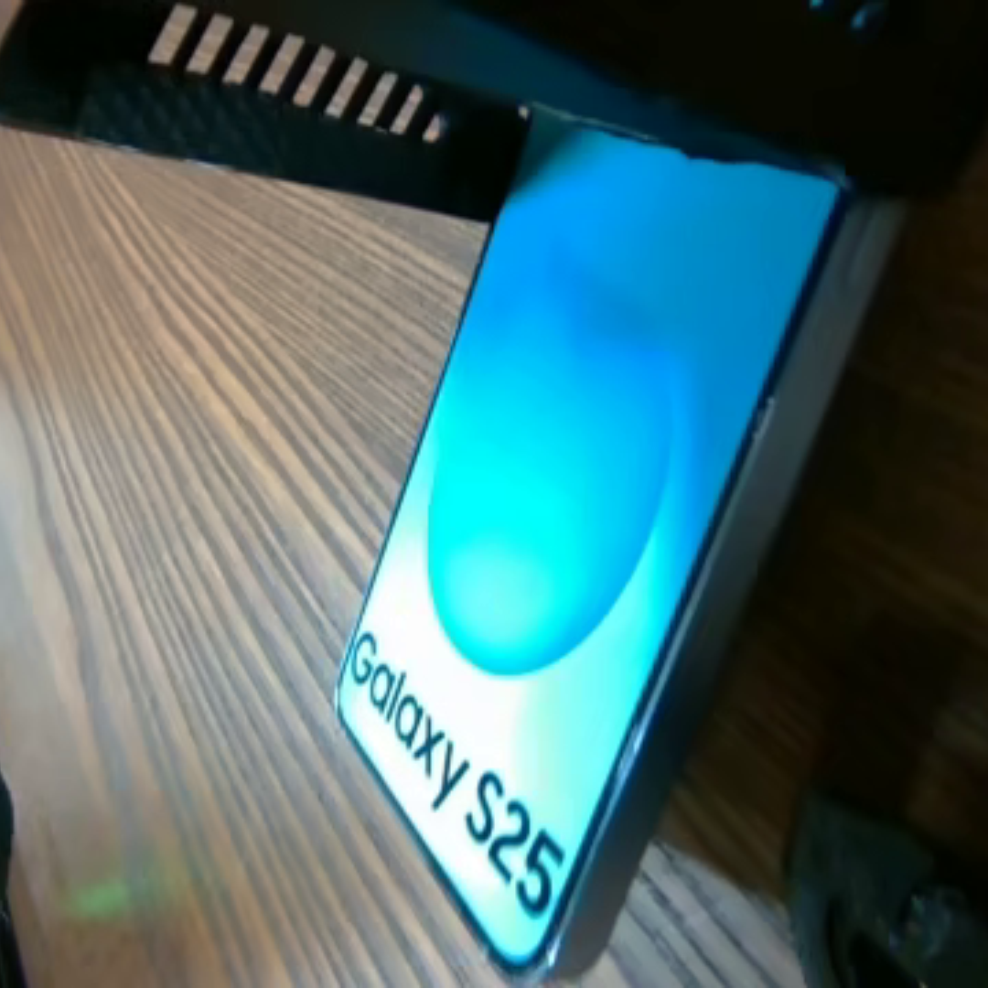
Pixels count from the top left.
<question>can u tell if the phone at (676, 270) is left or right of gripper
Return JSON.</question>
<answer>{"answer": "right"}</answer>
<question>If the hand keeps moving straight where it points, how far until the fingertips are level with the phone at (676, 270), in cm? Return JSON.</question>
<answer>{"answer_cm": 2.7}</answer>
